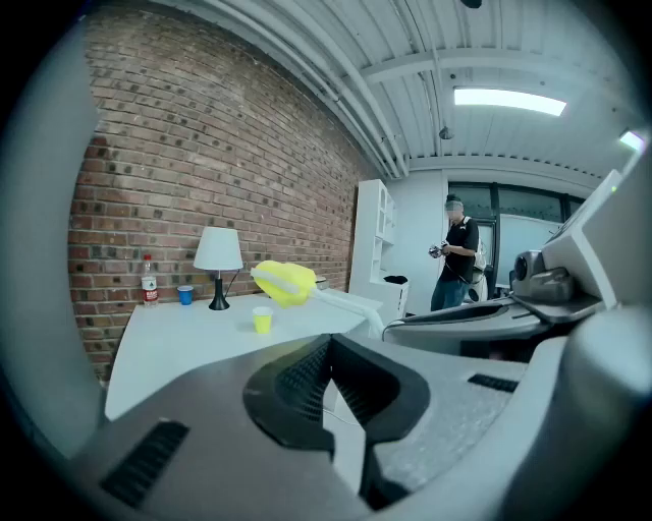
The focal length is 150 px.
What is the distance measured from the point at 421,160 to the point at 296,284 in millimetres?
3257

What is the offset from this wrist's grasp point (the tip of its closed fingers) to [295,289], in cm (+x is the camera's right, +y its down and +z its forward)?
(-4.1, -2.0, 5.0)

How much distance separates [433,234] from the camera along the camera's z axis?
7.211ft

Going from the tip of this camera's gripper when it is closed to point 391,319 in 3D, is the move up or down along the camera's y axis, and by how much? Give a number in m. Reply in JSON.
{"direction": "down", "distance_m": 0.581}

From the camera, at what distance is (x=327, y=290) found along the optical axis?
117.3cm

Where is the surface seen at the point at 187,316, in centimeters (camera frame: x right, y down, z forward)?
(-54.7, 23.4, 46.2)

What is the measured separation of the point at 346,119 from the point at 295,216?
1.372 meters

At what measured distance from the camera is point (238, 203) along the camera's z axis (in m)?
0.766

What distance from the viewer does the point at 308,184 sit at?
3.842 feet

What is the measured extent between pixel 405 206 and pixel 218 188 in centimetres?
267.4

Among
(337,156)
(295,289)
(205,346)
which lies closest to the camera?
(295,289)

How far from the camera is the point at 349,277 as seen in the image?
1894mm

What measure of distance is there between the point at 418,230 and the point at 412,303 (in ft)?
3.969

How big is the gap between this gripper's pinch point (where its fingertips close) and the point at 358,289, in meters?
1.649

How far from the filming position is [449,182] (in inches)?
88.47

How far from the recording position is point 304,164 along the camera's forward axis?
110.5 cm

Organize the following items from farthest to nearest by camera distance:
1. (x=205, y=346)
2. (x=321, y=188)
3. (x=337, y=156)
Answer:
(x=337, y=156) > (x=321, y=188) > (x=205, y=346)

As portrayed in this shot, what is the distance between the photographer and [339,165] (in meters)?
1.481

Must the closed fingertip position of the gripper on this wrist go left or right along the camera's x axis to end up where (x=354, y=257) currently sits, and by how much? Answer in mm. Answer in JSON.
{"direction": "right", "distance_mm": 295}

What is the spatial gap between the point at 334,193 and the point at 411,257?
169.3 centimetres

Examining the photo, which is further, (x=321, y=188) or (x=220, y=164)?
(x=321, y=188)

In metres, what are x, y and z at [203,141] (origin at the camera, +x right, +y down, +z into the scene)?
(-0.622, -0.583, 0.537)

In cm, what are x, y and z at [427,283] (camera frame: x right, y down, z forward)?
(159.3, 41.1, 219.3)

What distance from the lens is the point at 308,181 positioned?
45.73 inches

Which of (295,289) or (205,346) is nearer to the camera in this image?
(295,289)

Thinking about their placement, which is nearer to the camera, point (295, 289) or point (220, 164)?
point (295, 289)

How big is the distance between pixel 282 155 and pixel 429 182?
8.343ft
